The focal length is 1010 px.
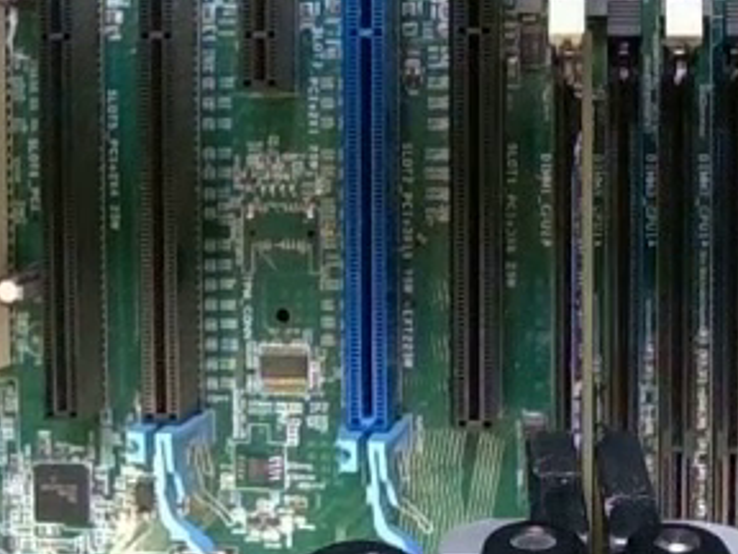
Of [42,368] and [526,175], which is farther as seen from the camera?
[42,368]

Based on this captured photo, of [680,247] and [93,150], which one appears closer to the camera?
[680,247]

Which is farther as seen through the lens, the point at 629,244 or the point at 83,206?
the point at 83,206

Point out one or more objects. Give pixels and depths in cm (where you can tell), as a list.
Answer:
- green motherboard [303,321]: 20.7 cm
- ram [588,321]

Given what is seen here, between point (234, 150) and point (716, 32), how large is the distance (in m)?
0.10

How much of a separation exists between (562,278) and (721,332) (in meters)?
0.03

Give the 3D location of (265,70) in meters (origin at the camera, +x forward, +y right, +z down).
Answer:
(0.195, -0.020, -0.040)

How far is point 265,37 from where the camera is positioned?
0.19 metres

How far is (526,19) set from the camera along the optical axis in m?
0.19

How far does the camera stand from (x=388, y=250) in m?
0.20

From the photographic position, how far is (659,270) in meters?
0.19

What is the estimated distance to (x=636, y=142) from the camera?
0.18 m

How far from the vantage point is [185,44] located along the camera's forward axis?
201 mm

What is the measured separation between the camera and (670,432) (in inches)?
7.53

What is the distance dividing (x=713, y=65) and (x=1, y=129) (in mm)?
142

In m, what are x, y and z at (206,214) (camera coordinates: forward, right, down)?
(0.209, -0.032, -0.013)

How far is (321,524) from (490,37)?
10.3 centimetres

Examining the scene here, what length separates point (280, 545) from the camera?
0.21 meters
